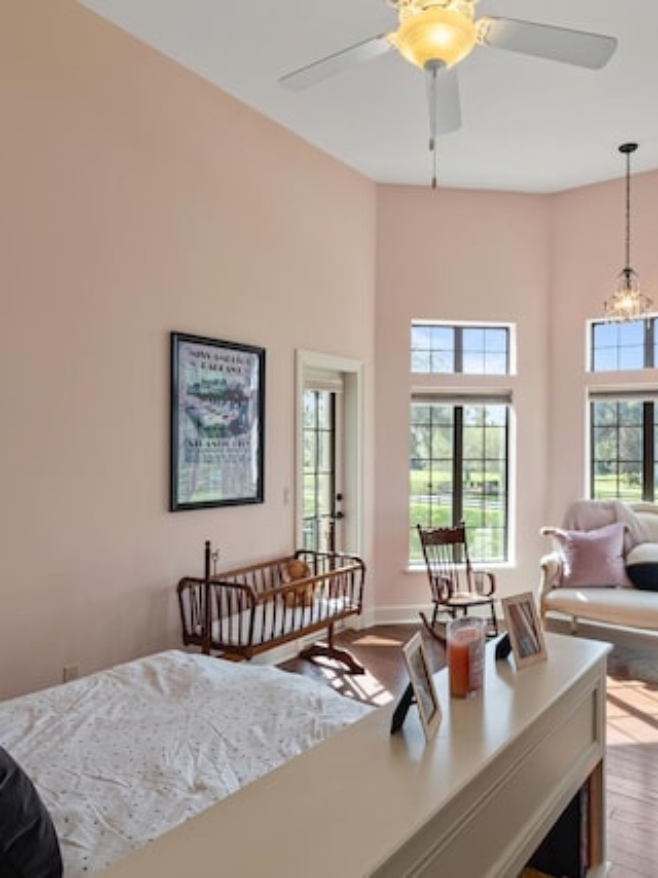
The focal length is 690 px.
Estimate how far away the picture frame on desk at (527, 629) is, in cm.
184.9
